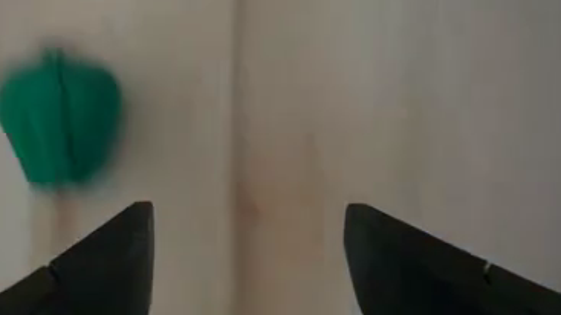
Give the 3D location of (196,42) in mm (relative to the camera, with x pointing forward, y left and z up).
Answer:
(208, 36, 49)

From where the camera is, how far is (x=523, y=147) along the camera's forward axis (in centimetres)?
19.8

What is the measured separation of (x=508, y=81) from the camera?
198 mm

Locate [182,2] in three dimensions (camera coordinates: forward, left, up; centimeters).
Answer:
(20.8, 4.2, 6.7)

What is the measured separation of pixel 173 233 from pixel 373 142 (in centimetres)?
9.1

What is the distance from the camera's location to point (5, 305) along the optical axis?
59mm

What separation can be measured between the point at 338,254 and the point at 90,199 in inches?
4.31

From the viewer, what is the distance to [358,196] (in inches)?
8.01

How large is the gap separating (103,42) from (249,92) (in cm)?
7.1

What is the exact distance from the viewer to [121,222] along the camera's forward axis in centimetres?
9.1

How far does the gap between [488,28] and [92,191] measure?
6.87 inches

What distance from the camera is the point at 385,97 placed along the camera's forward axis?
202mm

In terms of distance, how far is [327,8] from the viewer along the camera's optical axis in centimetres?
20.3

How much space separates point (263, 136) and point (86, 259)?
136mm

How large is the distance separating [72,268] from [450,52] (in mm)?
170

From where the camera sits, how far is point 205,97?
20.8 centimetres

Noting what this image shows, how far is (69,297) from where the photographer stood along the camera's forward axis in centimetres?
6.2

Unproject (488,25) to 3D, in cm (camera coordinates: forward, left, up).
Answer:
(19.8, -7.7, 5.0)
